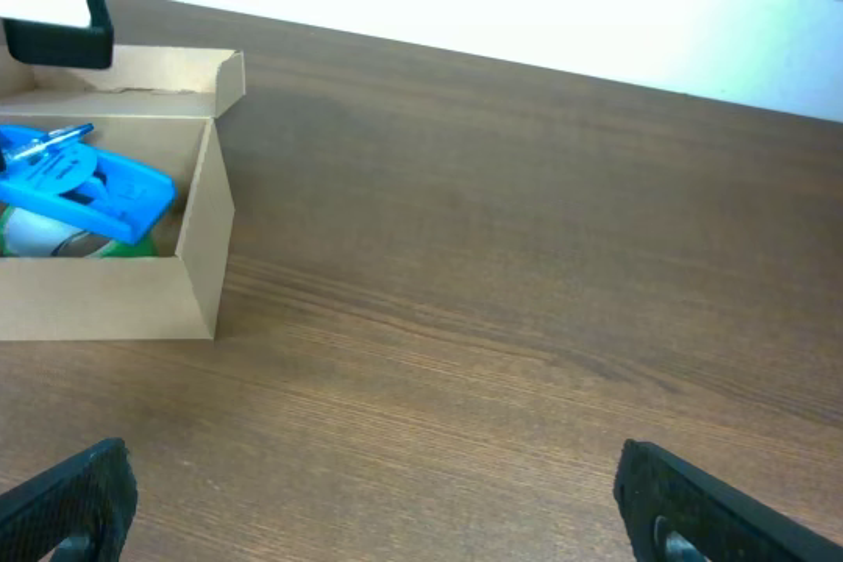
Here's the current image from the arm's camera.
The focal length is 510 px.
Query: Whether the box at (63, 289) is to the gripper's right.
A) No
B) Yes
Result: A) No
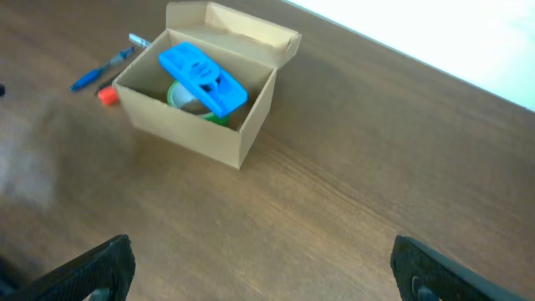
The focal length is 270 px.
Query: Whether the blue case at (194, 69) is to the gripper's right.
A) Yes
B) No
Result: B) No
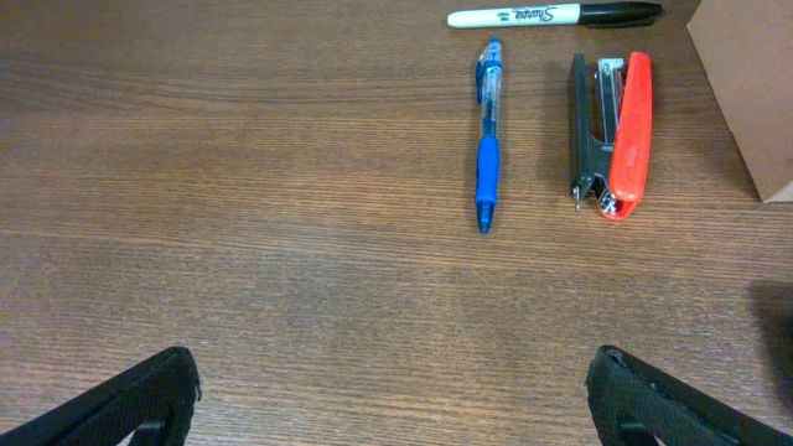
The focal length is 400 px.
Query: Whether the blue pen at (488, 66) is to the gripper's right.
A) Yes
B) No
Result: A) Yes
